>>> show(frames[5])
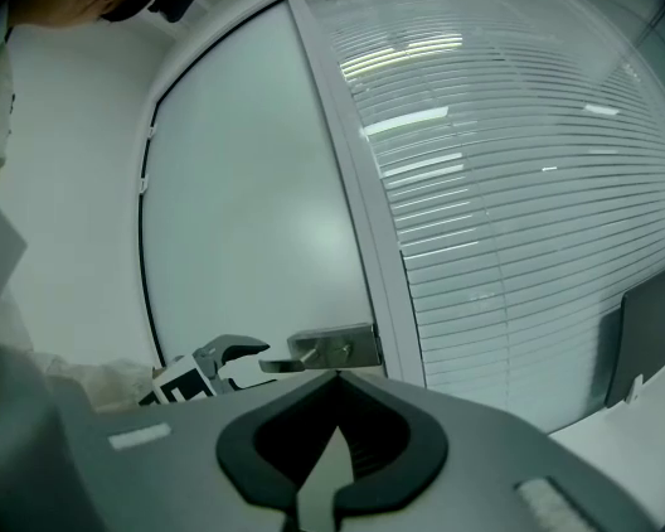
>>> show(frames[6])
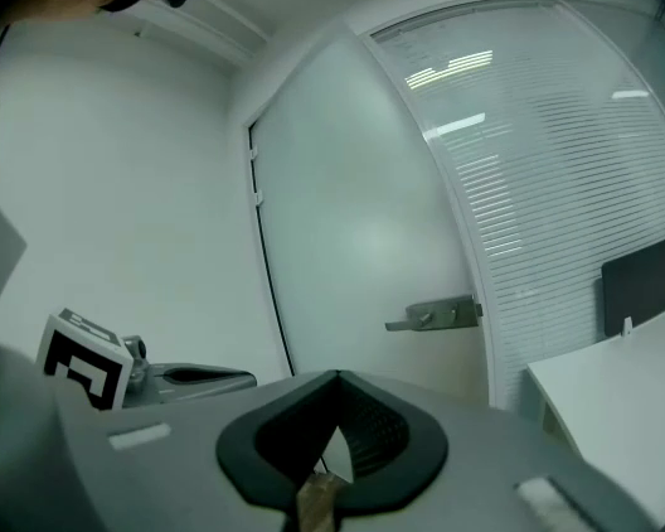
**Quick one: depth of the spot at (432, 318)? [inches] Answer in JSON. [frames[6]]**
{"estimate_in": 22}

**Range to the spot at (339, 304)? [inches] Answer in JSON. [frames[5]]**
{"estimate_in": 13}

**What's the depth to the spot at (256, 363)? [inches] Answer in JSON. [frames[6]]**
{"estimate_in": 35}

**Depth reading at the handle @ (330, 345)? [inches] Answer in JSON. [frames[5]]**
{"estimate_in": 12}

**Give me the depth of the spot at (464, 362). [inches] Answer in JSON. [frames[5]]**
{"estimate_in": 10}

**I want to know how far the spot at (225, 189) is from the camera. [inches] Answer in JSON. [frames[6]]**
{"estimate_in": 46}

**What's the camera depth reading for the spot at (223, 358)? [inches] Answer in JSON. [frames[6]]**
{"estimate_in": 33}

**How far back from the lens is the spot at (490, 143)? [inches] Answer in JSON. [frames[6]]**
{"estimate_in": 18}

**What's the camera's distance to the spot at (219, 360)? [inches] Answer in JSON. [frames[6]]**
{"estimate_in": 32}

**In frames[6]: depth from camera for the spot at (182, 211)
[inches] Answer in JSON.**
{"estimate_in": 35}

